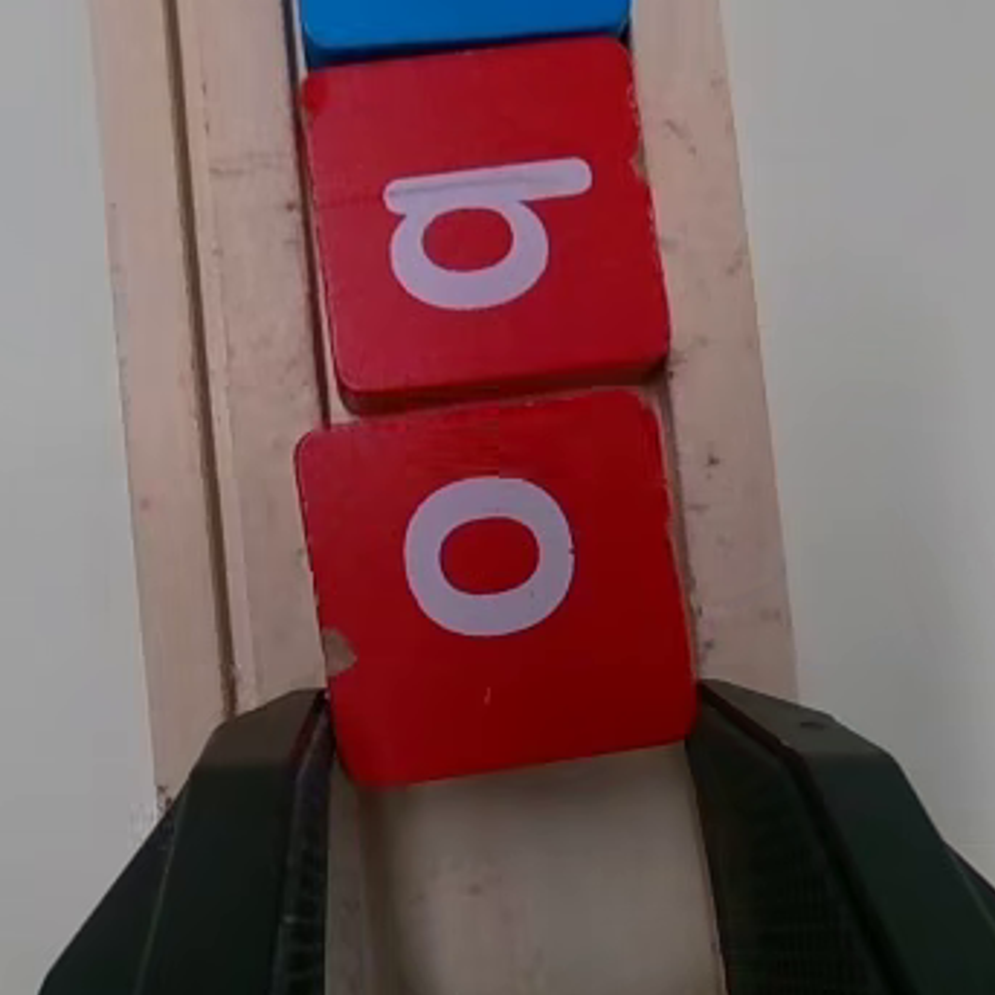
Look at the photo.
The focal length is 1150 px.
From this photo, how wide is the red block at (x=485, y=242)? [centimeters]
3.1 cm.
